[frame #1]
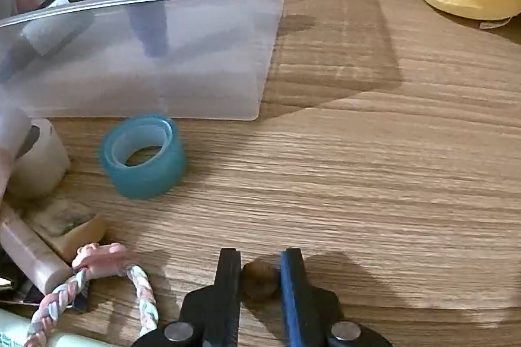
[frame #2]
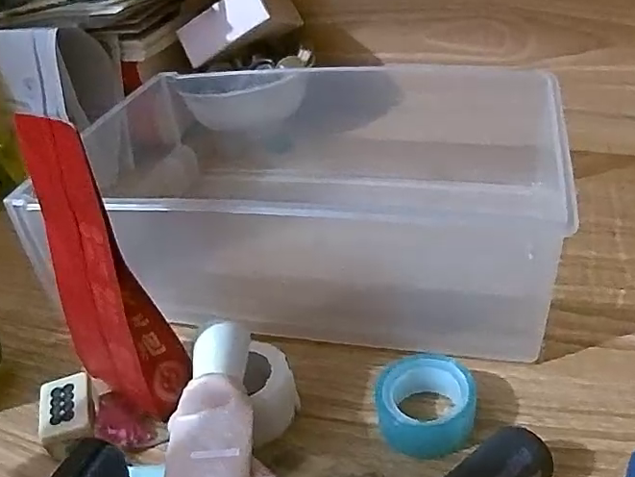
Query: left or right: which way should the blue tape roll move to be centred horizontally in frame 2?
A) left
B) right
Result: A)
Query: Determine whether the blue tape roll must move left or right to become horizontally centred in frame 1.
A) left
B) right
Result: B)
